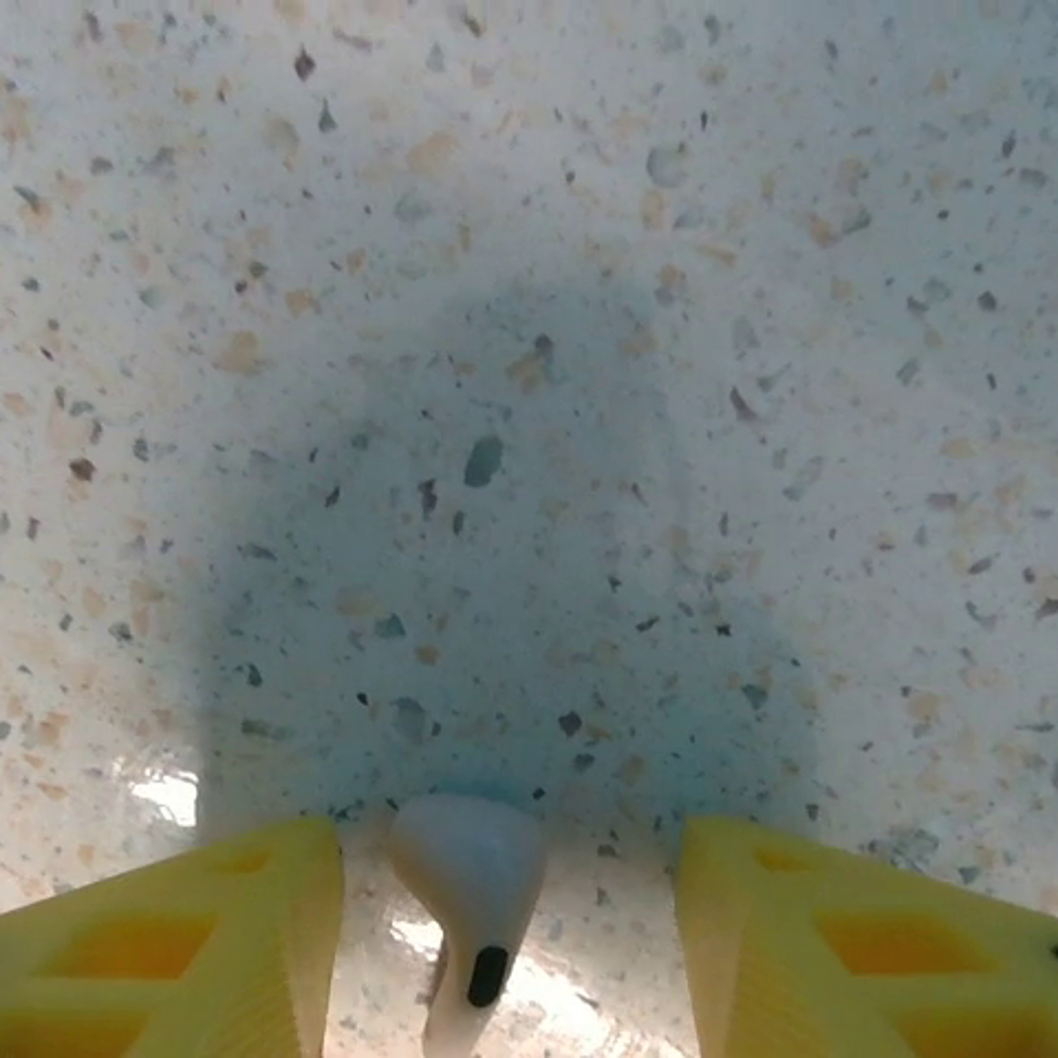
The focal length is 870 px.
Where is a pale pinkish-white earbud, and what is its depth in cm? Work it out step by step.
Location: (466, 873)
Edges: (456, 793), (495, 1004)
Span in the image = √((495 − 456)² + (1004 − 793)²) = 215 px
True span ≈ 2.0 cm
Distance = focal length × true span / span in the image = 870 × 2.0 / 215 = 8.1 cm
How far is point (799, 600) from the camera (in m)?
0.090
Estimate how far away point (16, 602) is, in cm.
9.1
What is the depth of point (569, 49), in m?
0.081
